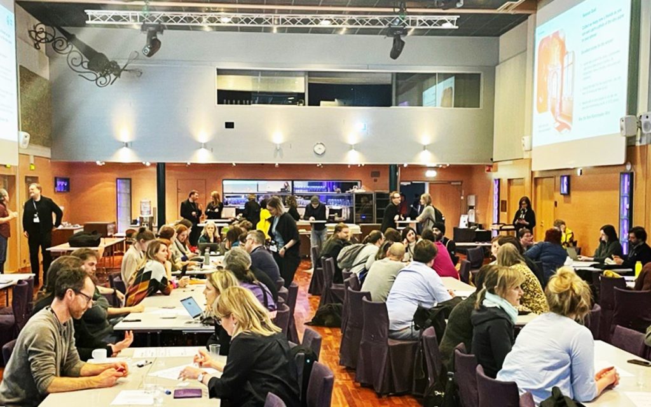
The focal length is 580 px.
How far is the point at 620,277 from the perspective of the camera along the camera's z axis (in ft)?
20.9

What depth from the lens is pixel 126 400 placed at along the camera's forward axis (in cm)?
294

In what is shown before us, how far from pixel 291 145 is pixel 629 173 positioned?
27.1ft

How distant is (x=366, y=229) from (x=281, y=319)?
10.7 meters

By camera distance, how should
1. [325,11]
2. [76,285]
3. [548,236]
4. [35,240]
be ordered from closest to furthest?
[76,285], [548,236], [35,240], [325,11]

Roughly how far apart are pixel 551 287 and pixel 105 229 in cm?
1332

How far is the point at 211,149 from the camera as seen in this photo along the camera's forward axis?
49.3ft

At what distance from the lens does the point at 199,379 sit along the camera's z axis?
3223 millimetres

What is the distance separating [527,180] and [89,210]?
1154cm

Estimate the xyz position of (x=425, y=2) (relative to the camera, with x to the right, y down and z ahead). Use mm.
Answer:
(2029, -4077, 11820)

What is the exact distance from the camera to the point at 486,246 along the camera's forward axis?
13422 millimetres

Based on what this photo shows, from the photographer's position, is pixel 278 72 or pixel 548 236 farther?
pixel 278 72

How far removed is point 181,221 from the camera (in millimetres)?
9227

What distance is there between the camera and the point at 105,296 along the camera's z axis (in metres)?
5.77

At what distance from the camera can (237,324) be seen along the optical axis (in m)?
3.12

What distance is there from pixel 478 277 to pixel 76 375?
288cm

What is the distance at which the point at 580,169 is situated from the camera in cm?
1102

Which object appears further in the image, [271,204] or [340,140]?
[340,140]

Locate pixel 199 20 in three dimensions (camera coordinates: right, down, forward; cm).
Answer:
(-292, -425, 1355)

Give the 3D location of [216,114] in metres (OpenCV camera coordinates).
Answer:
(-2.80, -2.28, 14.97)

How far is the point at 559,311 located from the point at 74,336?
9.97ft

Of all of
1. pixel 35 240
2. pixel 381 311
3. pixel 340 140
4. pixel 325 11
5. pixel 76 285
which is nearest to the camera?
pixel 76 285

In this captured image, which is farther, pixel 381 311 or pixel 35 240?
pixel 35 240
